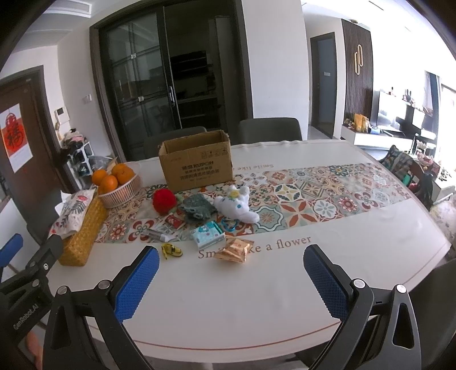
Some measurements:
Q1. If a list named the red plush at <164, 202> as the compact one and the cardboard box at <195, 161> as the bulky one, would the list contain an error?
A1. No

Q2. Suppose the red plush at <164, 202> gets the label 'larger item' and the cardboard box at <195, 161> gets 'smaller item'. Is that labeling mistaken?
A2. Yes

